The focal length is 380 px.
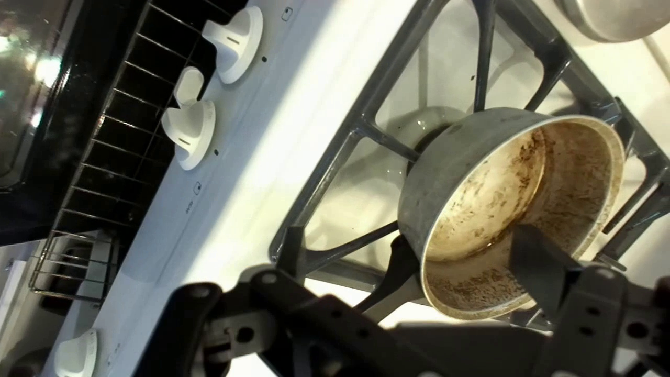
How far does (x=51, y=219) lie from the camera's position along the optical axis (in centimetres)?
71.6

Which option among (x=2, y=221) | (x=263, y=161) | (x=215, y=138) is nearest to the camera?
(x=263, y=161)

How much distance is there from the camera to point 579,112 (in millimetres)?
369

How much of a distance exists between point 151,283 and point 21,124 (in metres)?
0.476

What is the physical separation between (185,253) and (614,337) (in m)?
0.270

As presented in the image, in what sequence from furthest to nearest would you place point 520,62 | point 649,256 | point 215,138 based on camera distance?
point 649,256 → point 520,62 → point 215,138

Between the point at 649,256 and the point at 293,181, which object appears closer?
the point at 293,181

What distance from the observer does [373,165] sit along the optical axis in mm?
329

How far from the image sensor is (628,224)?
1.662 ft

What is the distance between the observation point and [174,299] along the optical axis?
0.342ft

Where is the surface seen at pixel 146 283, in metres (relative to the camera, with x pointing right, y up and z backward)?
(-0.161, -0.078, -0.324)

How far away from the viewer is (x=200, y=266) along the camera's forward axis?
0.933 feet

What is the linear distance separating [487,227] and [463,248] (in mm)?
27

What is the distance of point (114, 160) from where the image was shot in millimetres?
552

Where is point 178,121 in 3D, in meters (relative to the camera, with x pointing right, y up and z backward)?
(-0.119, 0.052, -0.287)

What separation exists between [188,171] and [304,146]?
0.360 ft

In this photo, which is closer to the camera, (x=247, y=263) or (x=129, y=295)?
(x=247, y=263)

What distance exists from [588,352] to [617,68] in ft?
1.182

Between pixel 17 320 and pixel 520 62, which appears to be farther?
pixel 17 320

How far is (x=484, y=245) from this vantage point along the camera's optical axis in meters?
0.340

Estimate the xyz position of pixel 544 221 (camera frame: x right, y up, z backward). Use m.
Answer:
(0.175, -0.025, -0.326)

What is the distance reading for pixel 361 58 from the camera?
0.823 ft

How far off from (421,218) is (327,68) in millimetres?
112
